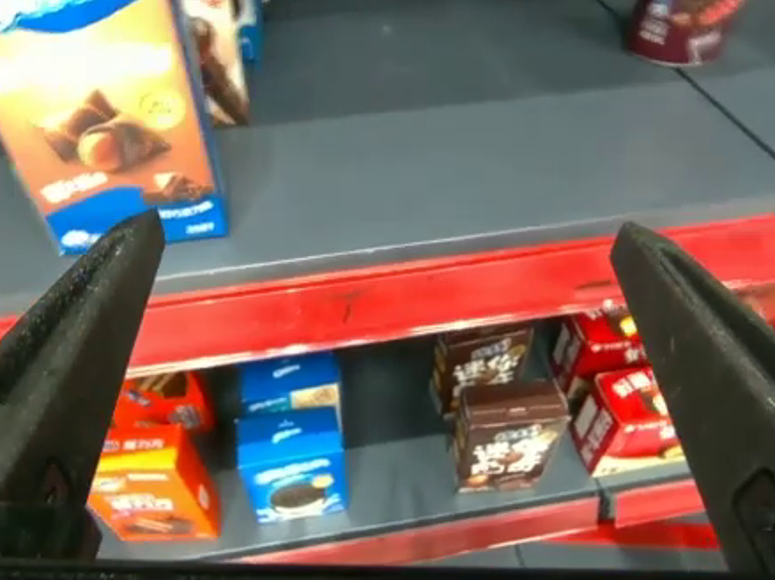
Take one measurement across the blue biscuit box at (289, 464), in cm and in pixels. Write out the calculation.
Actual size ≈ 8.5 cm
Edge pixels: (241, 472), (344, 456)
Size in pixels = sqrt((344 - 241)^2 + (472 - 456)^2) = 104 px
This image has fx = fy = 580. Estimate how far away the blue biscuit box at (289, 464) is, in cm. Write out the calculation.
Depth = focal length * actual size / size in pixels = 580 * 8.5 / 104 = 47.4 cm
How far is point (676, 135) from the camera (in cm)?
33.4
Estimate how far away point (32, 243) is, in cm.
28.1
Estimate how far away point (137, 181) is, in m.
0.247
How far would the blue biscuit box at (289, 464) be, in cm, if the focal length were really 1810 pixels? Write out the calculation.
Depth = focal length * actual size / size in pixels = 1810 * 8.5 / 104 = 147.9 cm
